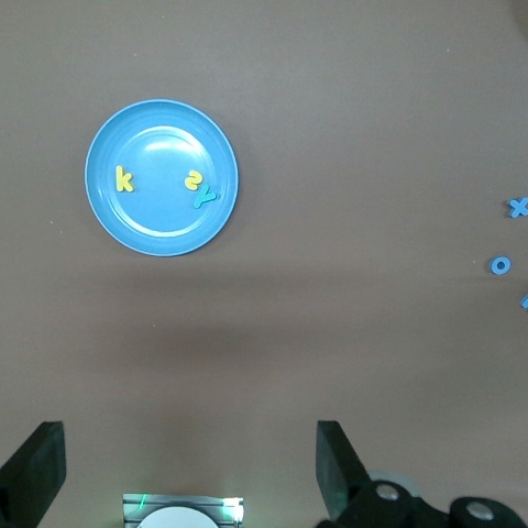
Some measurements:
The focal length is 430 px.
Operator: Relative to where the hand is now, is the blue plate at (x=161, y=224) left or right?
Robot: Left
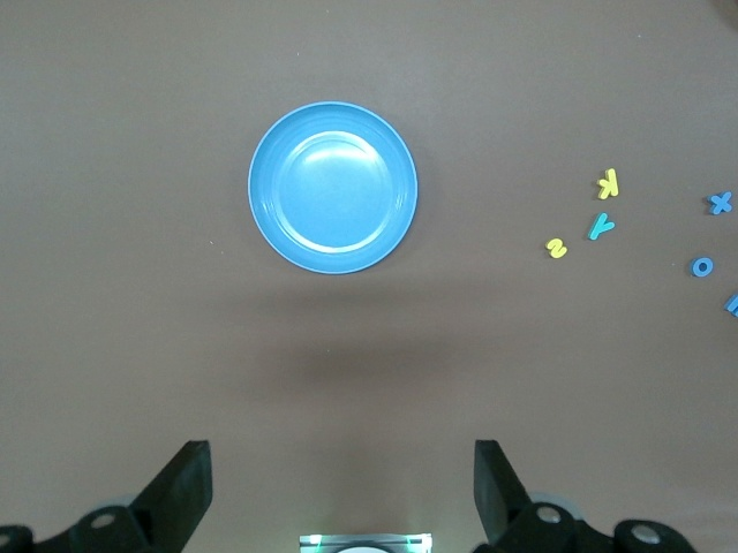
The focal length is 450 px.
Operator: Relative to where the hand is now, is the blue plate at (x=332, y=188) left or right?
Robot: Left
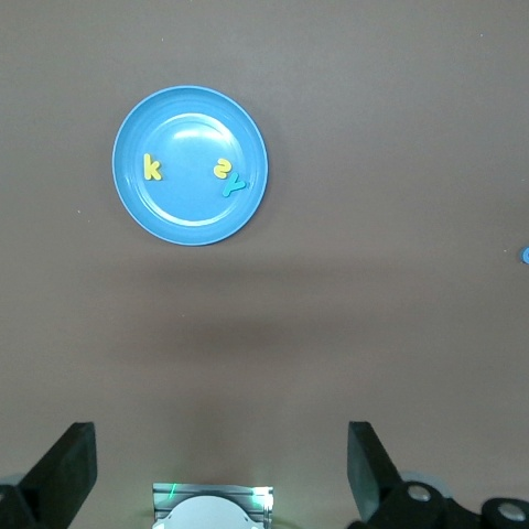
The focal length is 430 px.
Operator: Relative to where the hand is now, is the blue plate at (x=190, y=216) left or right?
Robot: Left
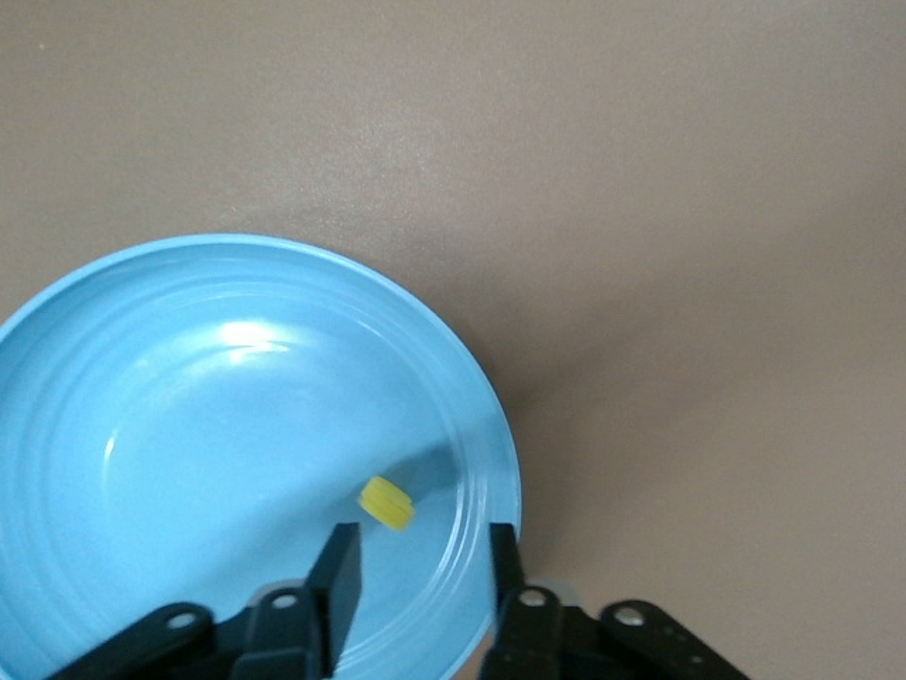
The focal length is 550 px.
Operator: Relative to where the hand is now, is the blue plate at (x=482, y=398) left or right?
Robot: Right
